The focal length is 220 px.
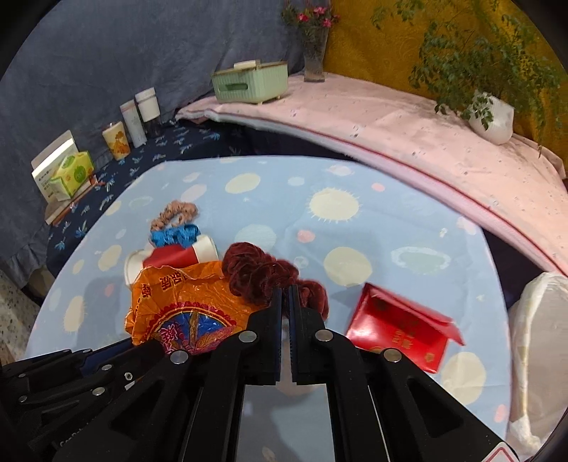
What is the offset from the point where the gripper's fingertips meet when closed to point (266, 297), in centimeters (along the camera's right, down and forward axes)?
(-1.3, 0.1, 0.9)

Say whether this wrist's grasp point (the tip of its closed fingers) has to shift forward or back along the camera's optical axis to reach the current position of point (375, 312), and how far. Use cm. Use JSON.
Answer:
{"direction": "forward", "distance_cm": 3.4}

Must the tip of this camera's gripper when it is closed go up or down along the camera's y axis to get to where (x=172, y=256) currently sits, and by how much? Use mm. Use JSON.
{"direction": "up", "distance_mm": 22}

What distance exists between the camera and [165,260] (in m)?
0.171

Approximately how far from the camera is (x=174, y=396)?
0.046 m

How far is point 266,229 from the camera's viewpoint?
0.822 ft

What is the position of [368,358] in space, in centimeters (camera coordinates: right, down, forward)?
(3.1, 4.5, 7.0)

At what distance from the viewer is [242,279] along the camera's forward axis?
0.144 meters

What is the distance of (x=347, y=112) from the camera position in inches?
16.96

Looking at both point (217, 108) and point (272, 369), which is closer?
point (272, 369)

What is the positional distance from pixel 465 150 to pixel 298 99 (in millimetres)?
456

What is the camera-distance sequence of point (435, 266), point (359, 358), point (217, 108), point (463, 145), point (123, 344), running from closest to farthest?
point (359, 358), point (123, 344), point (435, 266), point (463, 145), point (217, 108)

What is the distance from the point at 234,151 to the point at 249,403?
66.4 centimetres

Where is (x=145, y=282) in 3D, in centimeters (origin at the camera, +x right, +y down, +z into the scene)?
(-9.6, 3.0, 12.6)

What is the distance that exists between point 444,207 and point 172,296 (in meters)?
0.335

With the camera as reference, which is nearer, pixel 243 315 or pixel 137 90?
pixel 243 315

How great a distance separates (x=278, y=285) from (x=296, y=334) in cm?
5.6

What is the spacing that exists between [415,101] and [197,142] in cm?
74.6

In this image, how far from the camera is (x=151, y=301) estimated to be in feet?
0.410

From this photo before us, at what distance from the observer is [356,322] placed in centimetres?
16.2

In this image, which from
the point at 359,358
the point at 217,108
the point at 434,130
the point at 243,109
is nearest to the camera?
the point at 359,358

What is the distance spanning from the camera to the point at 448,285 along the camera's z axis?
175 millimetres

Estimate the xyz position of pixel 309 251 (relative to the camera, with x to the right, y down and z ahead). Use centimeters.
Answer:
(2.5, 1.3, 22.4)

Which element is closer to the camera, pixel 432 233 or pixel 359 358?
pixel 359 358

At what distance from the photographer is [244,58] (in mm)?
717

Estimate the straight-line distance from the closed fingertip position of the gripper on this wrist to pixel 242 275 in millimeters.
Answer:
36

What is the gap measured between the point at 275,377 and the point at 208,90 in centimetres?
102.1
